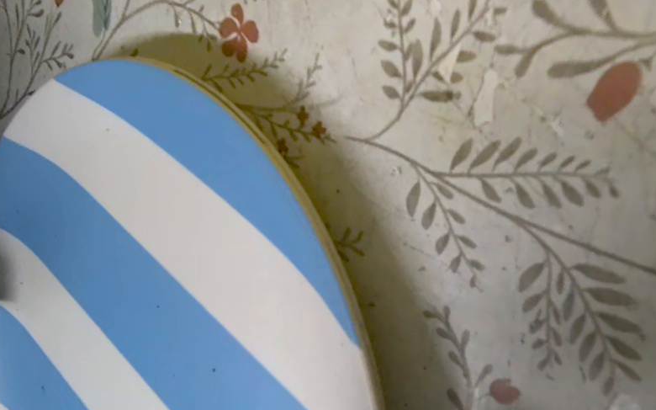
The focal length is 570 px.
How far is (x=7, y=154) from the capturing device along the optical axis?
21.7 cm

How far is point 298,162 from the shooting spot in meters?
0.15

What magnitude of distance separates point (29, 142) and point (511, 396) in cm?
17.3

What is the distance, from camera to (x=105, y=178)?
18.8 cm

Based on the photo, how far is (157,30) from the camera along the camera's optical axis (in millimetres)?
187

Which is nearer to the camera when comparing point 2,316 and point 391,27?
point 391,27

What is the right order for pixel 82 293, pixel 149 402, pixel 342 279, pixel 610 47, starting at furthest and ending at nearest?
pixel 82 293 > pixel 149 402 > pixel 342 279 > pixel 610 47

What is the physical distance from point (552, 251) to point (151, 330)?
0.12 m

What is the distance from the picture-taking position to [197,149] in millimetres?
157

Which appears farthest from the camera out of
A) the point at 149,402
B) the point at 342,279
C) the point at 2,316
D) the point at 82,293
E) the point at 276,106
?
the point at 2,316

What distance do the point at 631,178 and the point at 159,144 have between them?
0.12 m

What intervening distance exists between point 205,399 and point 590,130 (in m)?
0.12

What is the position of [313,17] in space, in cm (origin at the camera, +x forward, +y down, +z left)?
(14.6, -4.2, 0.2)

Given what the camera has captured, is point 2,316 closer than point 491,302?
No

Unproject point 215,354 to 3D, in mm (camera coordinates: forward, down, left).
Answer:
(160, 39, 29)

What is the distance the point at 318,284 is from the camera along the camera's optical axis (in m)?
0.13

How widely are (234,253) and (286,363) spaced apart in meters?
0.03

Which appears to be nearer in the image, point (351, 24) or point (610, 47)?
point (610, 47)

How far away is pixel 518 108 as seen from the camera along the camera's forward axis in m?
0.11

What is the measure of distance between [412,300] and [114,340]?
0.11 metres

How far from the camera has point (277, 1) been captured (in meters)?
0.15

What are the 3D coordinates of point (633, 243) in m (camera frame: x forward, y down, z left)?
(0.095, 0.006, -0.056)

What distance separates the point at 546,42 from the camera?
107mm
